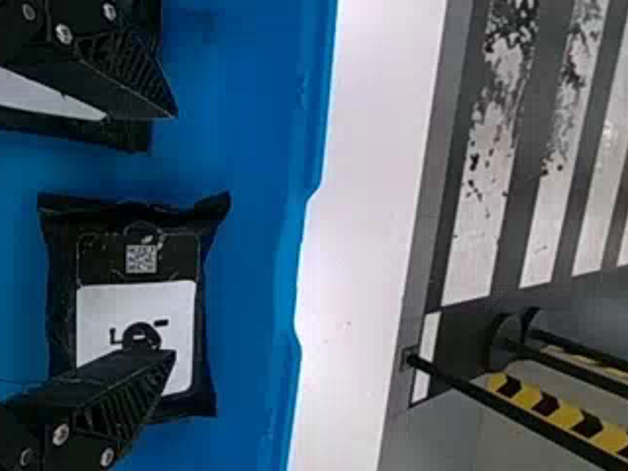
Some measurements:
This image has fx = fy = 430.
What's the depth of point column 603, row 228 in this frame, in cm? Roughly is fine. It's 295 cm away.
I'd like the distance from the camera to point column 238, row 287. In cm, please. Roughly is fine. Around 25 cm.
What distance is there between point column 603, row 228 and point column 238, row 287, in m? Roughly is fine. 3.43 m or so.
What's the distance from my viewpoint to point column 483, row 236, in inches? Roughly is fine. Somewhere near 76 in.
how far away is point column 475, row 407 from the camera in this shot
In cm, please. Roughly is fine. About 222 cm from the camera.
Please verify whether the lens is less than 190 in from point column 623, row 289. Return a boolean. True
